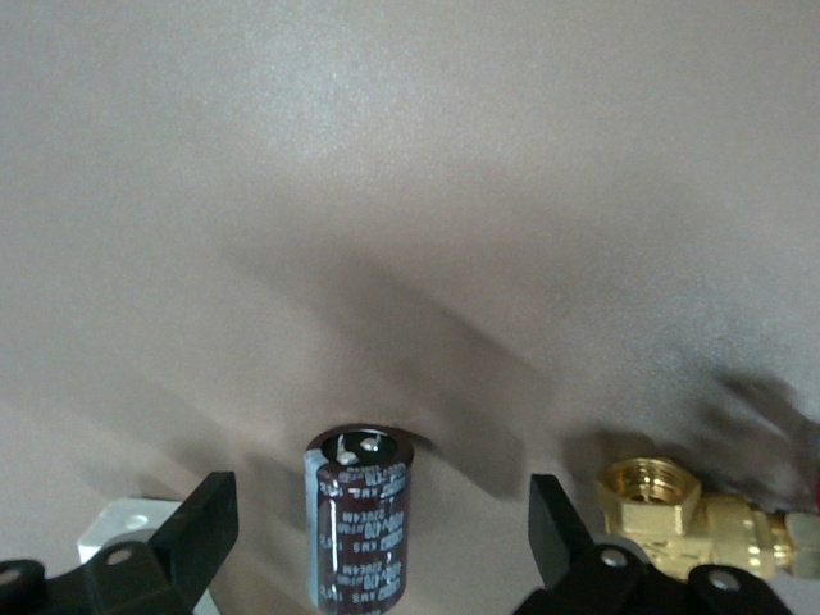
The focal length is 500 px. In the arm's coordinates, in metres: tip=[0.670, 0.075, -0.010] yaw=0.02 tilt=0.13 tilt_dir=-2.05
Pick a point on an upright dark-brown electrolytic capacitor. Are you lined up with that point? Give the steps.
Upright dark-brown electrolytic capacitor: pixel (359, 520)
Spot straight below the gripper: (383, 500)
Offset right in the picture ≈ -0.002 m
Offset up in the picture ≈ 0.015 m (measured parallel to the ground, though from here the point appears below the landing spot)
Picture right, in the arm's axes = (cos(yaw), sin(yaw)) = (cos(0.02), sin(0.02)) = (1.000, 0.020)
Picture up, in the arm's axes = (-sin(yaw), cos(yaw)) = (-0.020, 1.000)
Move = offset right × picture right + offset up × picture up = -0.002 × (1.000, 0.020) + 0.015 × (-0.020, 1.000) = (-0.002, 0.015) m
Goal = tip + move = (0.670, 0.075) + (-0.002, 0.015) = (0.668, 0.090) m
Length of the move = √((-0.002)² + 0.015²) = 0.015 m
Lined up (within 0.02 m)? 0.015 < 0.02, so yes
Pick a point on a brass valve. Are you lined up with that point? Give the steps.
Brass valve: pixel (660, 506)
Spot straight below the gripper: (383, 500)
Offset right in the picture ≈ 0.075 m
Offset up in the picture ≈ 0.018 m
Picture right, in the arm's axes = (cos(yaw), sin(yaw)) = (cos(0.02), sin(0.02)) = (1.000, 0.020)
Picture up, in the arm's axes = (-sin(yaw), cos(yaw)) = (-0.020, 1.000)
Move = offset right × picture right + offset up × picture up = 0.075 × (1.000, 0.020) + 0.018 × (-0.020, 1.000) = (0.075, 0.019) m
Goal = tip + move = (0.670, 0.075) + (0.075, 0.019) = (0.745, 0.094) m
Length of the move = √(0.075² + 0.019²) = 0.077 m
Lined up (within 0.02 m)? 0.077 ≥ 0.02, so no
